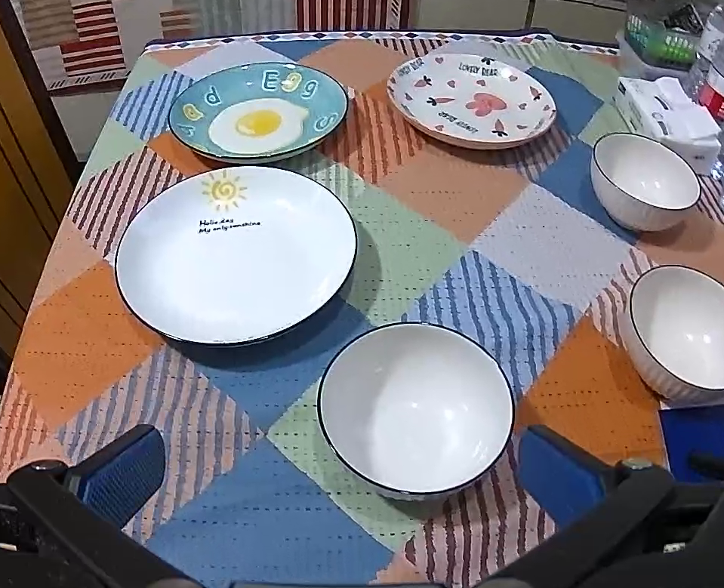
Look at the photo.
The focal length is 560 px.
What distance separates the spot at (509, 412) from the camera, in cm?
It's about 33.6cm away.
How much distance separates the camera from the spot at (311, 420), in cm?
Depth: 38.9cm.
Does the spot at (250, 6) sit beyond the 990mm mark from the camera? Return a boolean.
true
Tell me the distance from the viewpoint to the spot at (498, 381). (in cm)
The spot at (498, 381) sits about 35.1cm away.
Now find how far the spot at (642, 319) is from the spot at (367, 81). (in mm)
That's roughly 449mm.
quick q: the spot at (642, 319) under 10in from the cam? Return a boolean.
false
